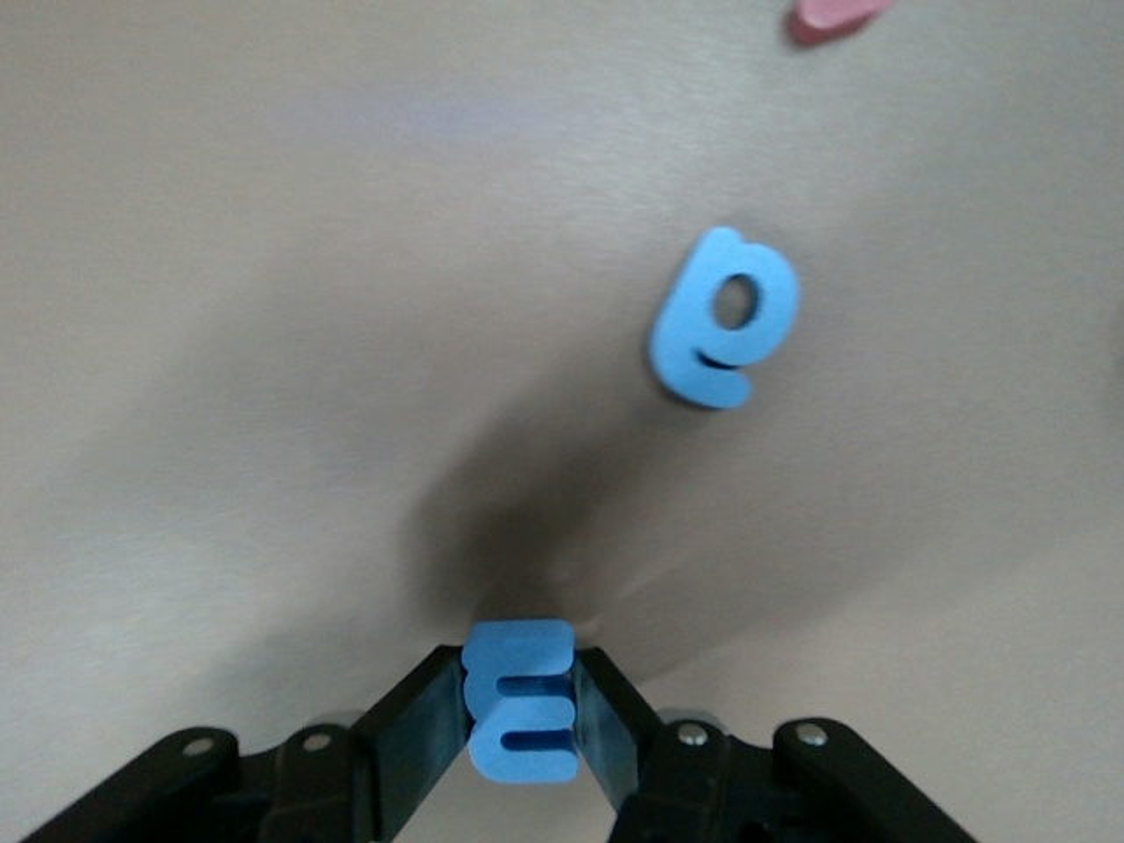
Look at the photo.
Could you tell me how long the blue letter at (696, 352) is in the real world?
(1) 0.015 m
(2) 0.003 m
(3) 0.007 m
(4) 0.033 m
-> 4
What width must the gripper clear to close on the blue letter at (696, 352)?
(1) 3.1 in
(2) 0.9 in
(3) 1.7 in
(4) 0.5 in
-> 2
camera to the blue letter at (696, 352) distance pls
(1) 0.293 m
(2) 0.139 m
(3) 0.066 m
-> 2
